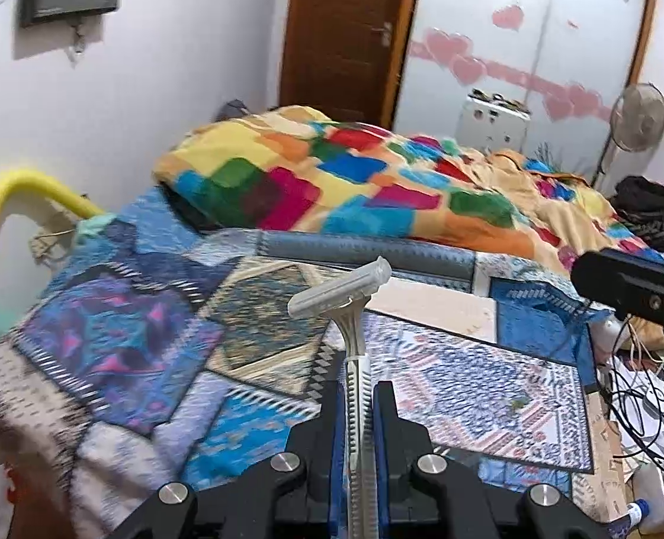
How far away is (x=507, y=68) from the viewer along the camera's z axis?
1727 mm

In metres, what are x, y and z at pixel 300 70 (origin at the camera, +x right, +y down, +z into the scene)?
(-0.268, -1.558, 2.541)

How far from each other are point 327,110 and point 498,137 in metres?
1.470

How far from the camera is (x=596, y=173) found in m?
1.749

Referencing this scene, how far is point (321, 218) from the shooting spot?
2.263 ft

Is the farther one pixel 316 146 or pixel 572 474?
pixel 316 146

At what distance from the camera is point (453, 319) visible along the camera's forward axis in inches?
18.84

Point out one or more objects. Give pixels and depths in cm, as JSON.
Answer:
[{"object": "white disposable razor", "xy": [358, 347], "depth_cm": 13.4}, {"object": "colourful checked blanket", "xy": [372, 181], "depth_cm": 79.0}, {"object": "patchwork bedspread", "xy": [135, 335], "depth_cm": 36.6}]

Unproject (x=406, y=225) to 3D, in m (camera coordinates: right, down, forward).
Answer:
(0.128, -0.078, 0.623)

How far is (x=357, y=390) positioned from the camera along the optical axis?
11.6 cm

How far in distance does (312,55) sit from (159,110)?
1493 mm

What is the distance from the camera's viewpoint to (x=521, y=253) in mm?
587

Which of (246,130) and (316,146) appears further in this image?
(316,146)

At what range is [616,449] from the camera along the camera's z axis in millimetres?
367

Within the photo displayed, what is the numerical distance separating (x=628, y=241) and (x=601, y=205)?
0.998ft

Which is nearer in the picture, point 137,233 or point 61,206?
point 137,233

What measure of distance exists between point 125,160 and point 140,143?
117 millimetres

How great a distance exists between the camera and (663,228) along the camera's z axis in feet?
3.011
